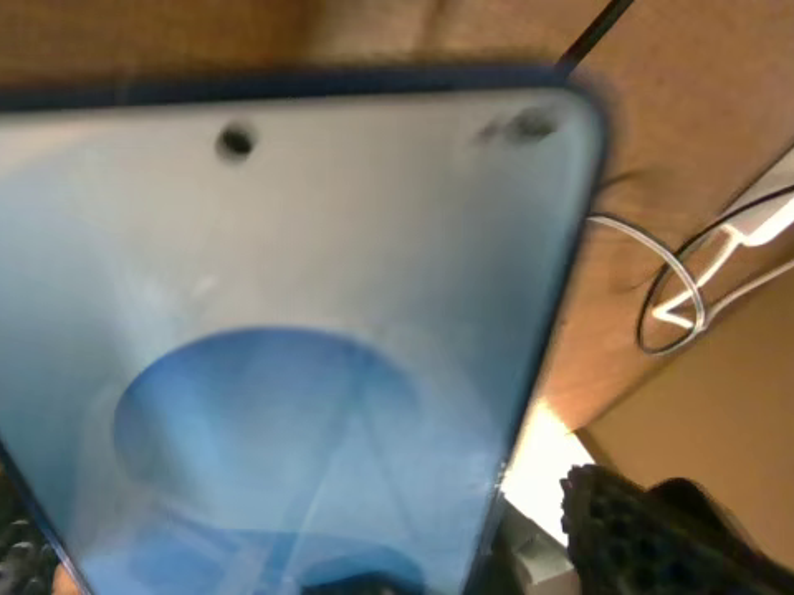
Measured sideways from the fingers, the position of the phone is 0.4 inches left.
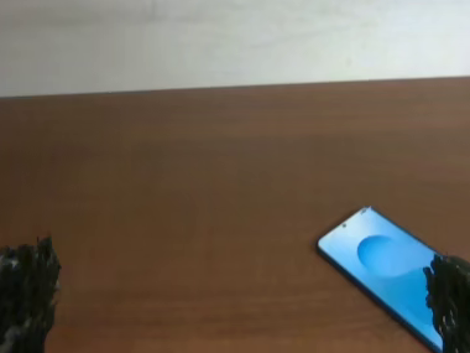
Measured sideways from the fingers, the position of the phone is 4.2 inches right.
